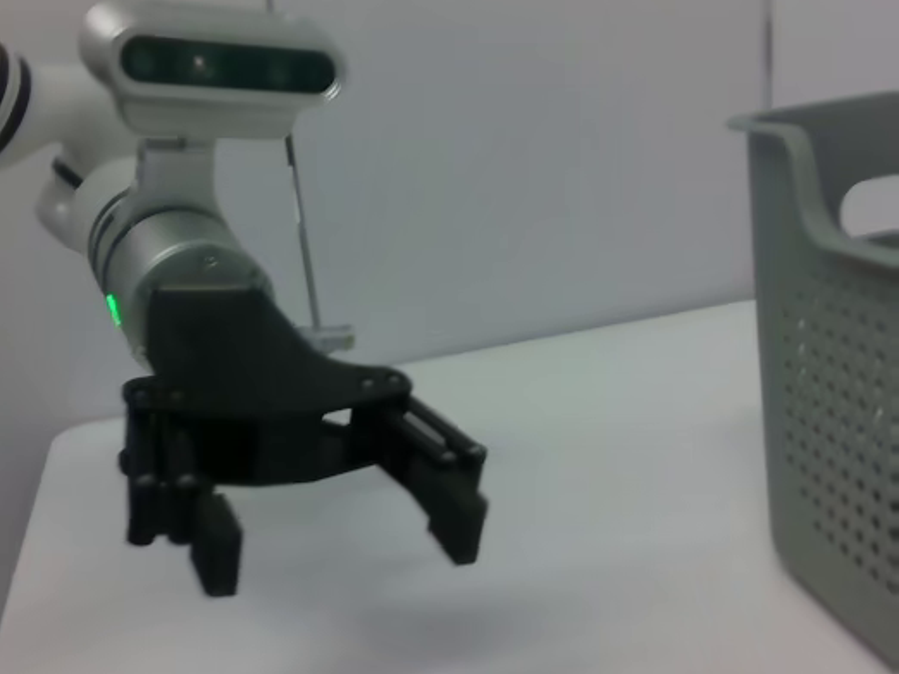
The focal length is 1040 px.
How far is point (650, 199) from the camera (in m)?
0.857
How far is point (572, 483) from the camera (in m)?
0.598
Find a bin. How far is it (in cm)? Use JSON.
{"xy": [830, 359], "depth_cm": 39.4}
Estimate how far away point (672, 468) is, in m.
0.599
